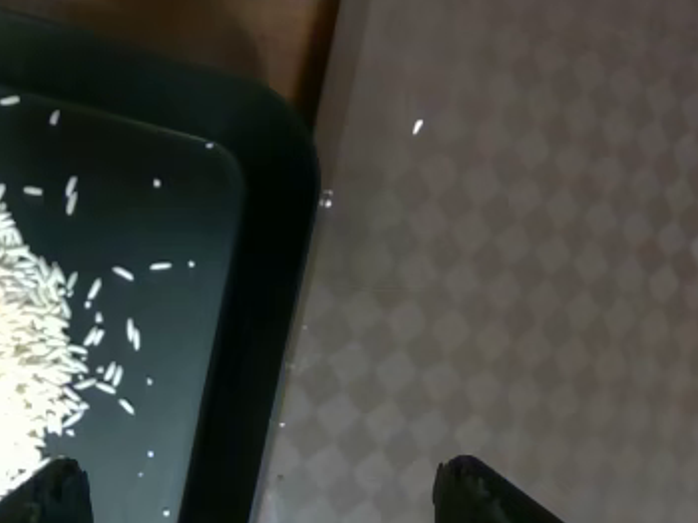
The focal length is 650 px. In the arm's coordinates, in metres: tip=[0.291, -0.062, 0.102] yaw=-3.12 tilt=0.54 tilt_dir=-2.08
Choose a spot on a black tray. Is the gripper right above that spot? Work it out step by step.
Black tray: pixel (188, 128)
Where the gripper would land: (152, 370)
Gap right in the picture: about 0.009 m
Gap up in the picture: about 0.074 m
Picture right, in the arm's axes = (cos(yaw), sin(yaw)) = (cos(-3.12), sin(-3.12)) = (-1.000, -0.022)
Picture up, in the arm's axes = (-sin(yaw), cos(yaw)) = (0.022, -1.000)
Move = gap right * picture right + gap up * picture up = 0.009 * (-1.000, -0.022) + 0.074 * (0.022, -1.000) = (-0.007, -0.074) m
Goal = tip + move = (0.291, -0.062) + (-0.007, -0.074) = (0.284, -0.136) m
Length of the move = sqrt((-0.007)^2 + (-0.074)^2) = 0.074 m
Lined up (within 0.02 m)? 0.074 >= 0.02, so no
